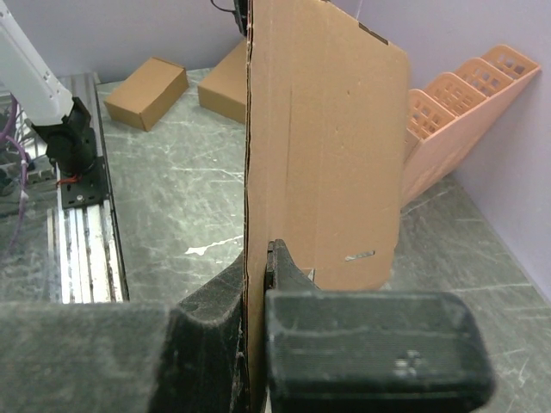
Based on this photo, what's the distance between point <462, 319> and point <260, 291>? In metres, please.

0.063 meters

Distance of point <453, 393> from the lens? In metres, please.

0.029 meters

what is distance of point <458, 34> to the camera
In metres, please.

0.688 meters

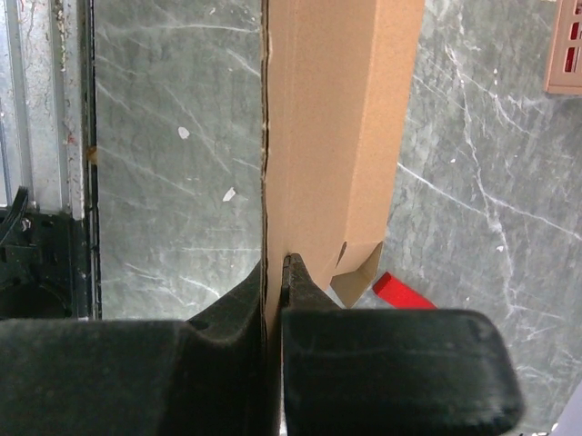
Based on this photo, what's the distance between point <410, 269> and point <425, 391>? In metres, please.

0.415 meters

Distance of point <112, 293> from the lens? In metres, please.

0.369 meters

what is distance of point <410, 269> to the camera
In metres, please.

0.423 meters

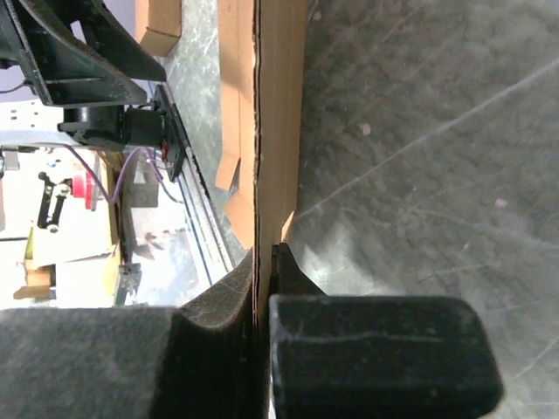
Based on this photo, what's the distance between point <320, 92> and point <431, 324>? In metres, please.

0.258 meters

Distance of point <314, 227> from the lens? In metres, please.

0.276 meters

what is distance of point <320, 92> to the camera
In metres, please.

0.270 meters

